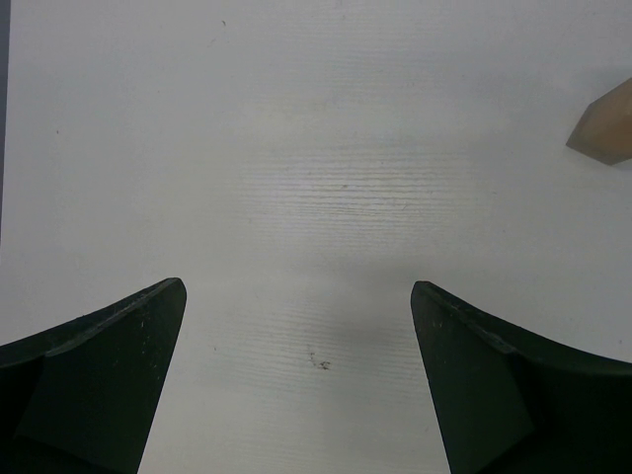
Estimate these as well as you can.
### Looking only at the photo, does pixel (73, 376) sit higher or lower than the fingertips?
In the photo, pixel (73, 376) appears lower than the fingertips.

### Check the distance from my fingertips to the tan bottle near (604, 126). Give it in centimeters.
The distance from the fingertips to the tan bottle near (604, 126) is 20.0 cm.

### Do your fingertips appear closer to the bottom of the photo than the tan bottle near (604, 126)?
Yes.

